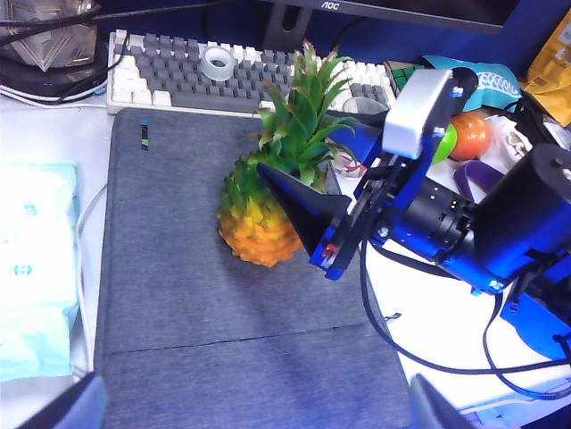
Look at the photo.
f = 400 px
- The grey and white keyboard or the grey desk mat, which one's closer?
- Pretty sure it's the grey desk mat.
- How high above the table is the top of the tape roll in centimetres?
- It reaches 6.9 cm.
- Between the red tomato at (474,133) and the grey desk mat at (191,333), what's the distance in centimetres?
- About 52.6 cm apart.
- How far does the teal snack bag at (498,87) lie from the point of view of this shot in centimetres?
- Close to 74.7 cm.
